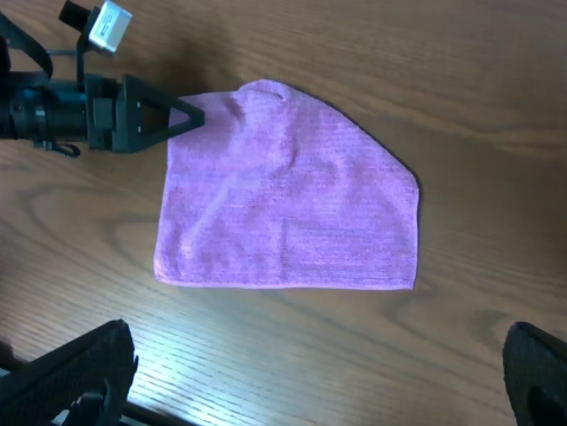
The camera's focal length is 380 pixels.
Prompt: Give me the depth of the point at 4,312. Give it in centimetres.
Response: 44.9

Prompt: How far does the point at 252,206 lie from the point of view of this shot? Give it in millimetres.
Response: 435

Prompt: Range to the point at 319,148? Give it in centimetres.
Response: 43.5

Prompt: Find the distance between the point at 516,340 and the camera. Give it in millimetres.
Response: 85

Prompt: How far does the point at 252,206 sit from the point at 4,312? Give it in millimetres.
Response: 301

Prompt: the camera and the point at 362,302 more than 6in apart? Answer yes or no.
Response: Yes

